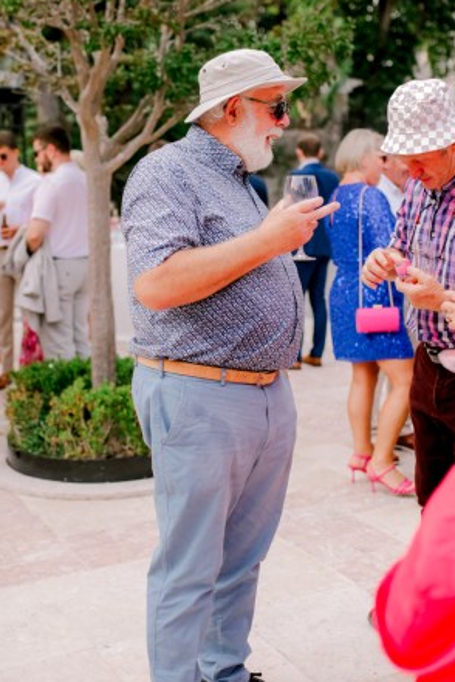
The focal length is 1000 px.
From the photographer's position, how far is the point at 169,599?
2.90m

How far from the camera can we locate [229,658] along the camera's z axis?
3.26 metres

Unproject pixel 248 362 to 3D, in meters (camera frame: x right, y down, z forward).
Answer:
(0.06, 0.06, 2.85)

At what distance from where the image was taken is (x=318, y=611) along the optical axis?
4.00 metres

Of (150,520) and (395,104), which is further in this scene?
(150,520)

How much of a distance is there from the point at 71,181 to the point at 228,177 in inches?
174

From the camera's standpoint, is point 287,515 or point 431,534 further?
point 287,515

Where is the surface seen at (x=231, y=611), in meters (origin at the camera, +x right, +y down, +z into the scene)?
(0.01, 0.88, 3.22)

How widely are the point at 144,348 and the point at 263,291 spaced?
38 centimetres

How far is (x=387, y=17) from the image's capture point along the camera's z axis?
58.5 feet

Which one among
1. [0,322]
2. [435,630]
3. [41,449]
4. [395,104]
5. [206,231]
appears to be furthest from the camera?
[0,322]

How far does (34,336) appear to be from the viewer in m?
7.79

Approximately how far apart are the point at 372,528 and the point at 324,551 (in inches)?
16.0

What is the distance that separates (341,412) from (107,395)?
219cm

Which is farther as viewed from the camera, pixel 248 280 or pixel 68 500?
pixel 68 500

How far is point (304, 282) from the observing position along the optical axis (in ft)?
29.4

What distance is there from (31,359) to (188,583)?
16.9 ft

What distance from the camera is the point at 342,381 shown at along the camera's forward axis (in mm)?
8323

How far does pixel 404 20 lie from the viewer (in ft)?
59.5

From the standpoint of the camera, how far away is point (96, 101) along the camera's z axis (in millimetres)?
6006

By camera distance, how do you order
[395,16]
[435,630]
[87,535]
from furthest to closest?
[395,16]
[87,535]
[435,630]

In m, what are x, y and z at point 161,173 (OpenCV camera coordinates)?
(-0.18, -0.46, 2.77)

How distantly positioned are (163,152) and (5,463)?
367 centimetres
